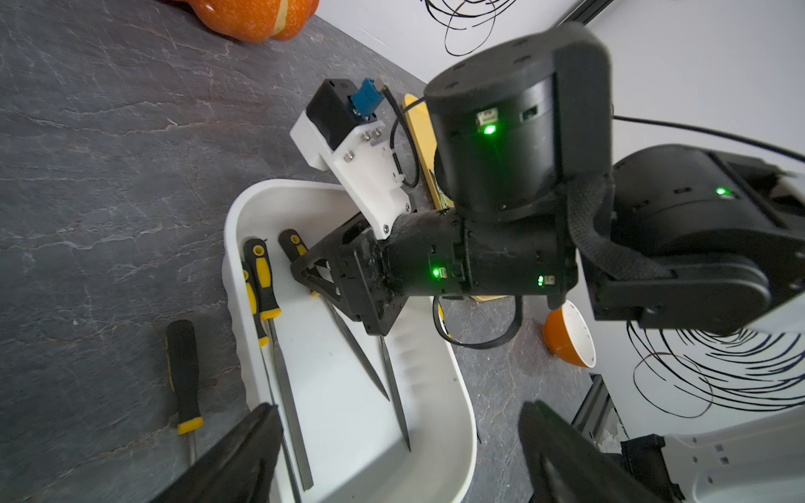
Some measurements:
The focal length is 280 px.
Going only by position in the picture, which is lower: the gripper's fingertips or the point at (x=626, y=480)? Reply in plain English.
In the picture, the point at (x=626, y=480) appears lower than the gripper's fingertips.

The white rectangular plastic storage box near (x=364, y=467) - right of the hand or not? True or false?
false

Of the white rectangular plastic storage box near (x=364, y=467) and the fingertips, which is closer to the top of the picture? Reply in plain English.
The fingertips are nearer the top of the picture than the white rectangular plastic storage box near (x=364, y=467).

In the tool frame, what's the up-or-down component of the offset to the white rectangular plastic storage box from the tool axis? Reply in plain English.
In the eye-in-hand camera, the up/down gap between the gripper's aim and the white rectangular plastic storage box is 160 millimetres down.

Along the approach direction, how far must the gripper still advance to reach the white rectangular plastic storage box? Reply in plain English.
In the gripper's forward direction, the gap from the tips to the white rectangular plastic storage box measures 69 millimetres.

